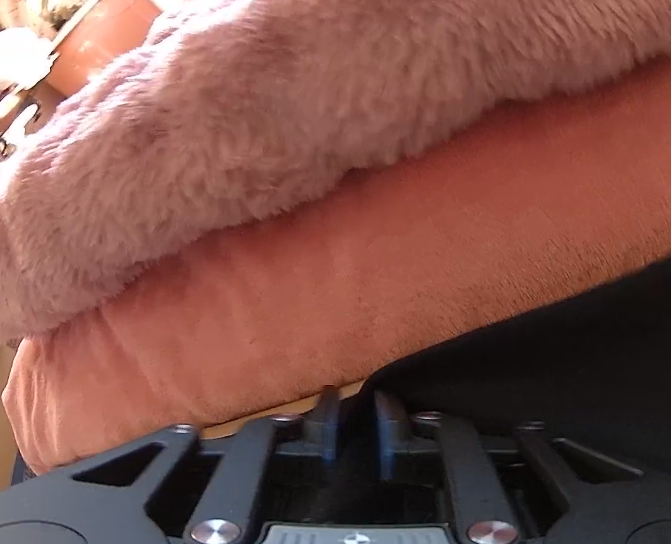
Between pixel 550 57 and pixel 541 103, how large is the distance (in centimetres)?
2.3

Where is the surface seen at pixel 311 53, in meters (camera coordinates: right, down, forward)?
(-0.011, -0.092, 0.181)

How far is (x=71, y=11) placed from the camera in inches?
46.69

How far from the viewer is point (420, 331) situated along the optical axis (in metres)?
0.191

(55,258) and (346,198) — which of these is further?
(55,258)

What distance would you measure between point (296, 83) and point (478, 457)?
0.534ft

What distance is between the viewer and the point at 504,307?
173 millimetres

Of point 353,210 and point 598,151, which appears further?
point 353,210

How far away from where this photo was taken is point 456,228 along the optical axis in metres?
0.191

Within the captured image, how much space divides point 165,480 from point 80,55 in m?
1.730

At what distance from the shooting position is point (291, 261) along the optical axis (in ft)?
0.735

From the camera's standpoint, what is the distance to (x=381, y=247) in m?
0.205

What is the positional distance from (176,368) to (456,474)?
21.1 centimetres

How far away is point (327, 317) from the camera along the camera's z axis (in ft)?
0.699

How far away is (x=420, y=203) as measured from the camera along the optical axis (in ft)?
0.651

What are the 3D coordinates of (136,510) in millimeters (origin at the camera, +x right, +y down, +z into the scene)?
(-31, 37, 62)

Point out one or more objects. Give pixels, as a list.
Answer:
- black pants [670,367]

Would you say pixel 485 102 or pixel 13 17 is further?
pixel 13 17
